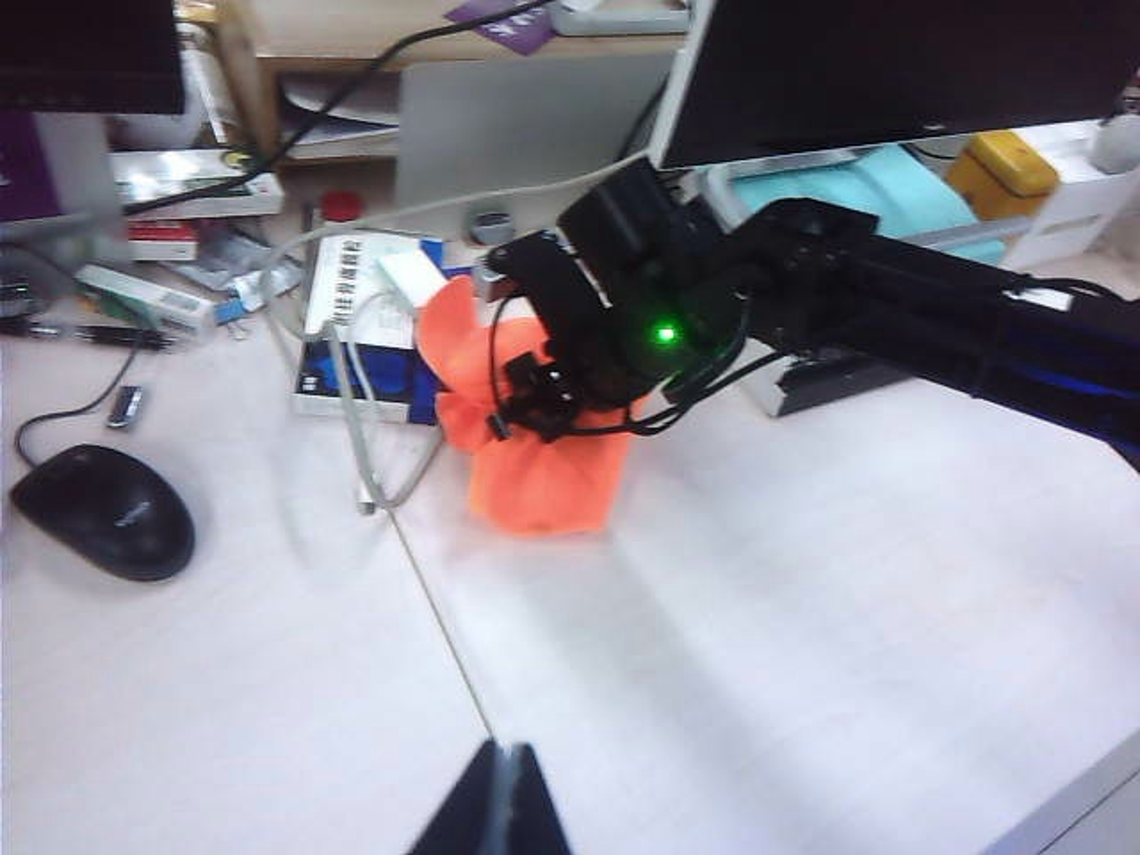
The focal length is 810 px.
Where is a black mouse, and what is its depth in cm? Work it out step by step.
Position in the image: (93, 497)
Edge pixels: (43, 464), (188, 558)
Size in pixels = √((188 − 43)² + (558 − 464)²) = 173 px
Physical size ≈ 10.3 cm
Distance from the camera = focal length × physical size / size in pixels = 810 × 10.3 / 173 = 48.2 cm
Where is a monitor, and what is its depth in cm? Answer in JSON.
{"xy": [773, 79], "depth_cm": 52.7}
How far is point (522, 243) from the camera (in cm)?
49.5
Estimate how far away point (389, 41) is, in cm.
65.9
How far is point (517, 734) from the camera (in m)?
0.46
